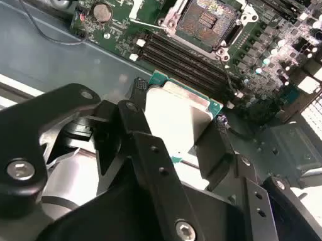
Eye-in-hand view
Prompt: Distance from the cpu near [179, 115] to the point at [161, 66]?
(a) 185 millimeters (b) 97 millimeters
Response: (a) 185 millimeters

Prompt: Taking depth into account, what's the distance between the point at [194, 196] and the point at [275, 74]?
(a) 298 millimeters (b) 208 millimeters
Response: (a) 298 millimeters

Prompt: distance from camera to the point at [129, 119]?
(a) 107 millimeters (b) 60 millimeters (c) 34 millimeters
Response: (a) 107 millimeters

Prompt: 93 millimeters — is the cpu near [179, 115] closer than that to the camera?
(a) No (b) Yes
Response: (a) No

Prompt: Is the gap between the camera and the point at [161, 66] smaller than 200 millimeters?
(a) No (b) Yes
Response: (a) No

Prompt: The point at [275, 74] is it farther from camera than the point at [194, 196]?
(a) Yes (b) No
Response: (a) Yes

Prompt: What's the depth to the point at [33, 11]?
(a) 1131 millimeters (b) 2218 millimeters (c) 576 millimeters (d) 294 millimeters
Response: (d) 294 millimeters

